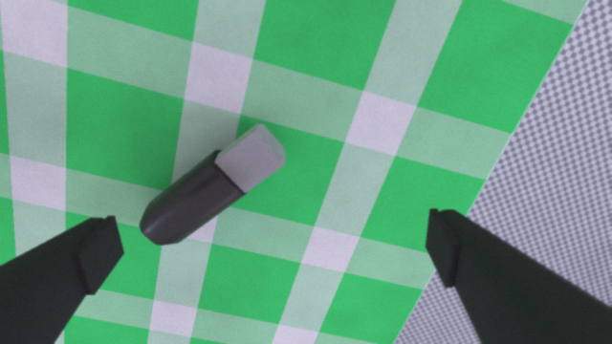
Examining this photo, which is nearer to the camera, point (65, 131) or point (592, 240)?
point (65, 131)

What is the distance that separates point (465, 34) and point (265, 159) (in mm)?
69

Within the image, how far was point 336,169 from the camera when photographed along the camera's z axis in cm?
13.2

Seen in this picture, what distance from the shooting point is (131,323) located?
0.165 m

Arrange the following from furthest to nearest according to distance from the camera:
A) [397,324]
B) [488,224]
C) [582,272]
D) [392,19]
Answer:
[582,272], [488,224], [397,324], [392,19]

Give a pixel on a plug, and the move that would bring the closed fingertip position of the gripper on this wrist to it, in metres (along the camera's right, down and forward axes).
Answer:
(211, 186), offset (-0.020, -0.011, 0.014)

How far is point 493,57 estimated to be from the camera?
0.379ft

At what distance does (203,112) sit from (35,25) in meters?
0.051

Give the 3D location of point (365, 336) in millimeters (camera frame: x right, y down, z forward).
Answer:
(26, 72, 170)

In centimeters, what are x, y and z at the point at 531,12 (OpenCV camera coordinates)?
(6.4, -4.5, 11.0)

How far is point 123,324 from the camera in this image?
6.49 inches

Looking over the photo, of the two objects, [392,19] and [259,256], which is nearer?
[392,19]

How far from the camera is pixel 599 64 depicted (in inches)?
41.06

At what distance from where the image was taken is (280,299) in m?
0.159

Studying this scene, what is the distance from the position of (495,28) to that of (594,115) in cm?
126.5

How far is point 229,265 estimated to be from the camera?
151 mm

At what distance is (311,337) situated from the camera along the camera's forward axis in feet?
0.557

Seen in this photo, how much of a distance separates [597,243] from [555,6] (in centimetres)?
154.6
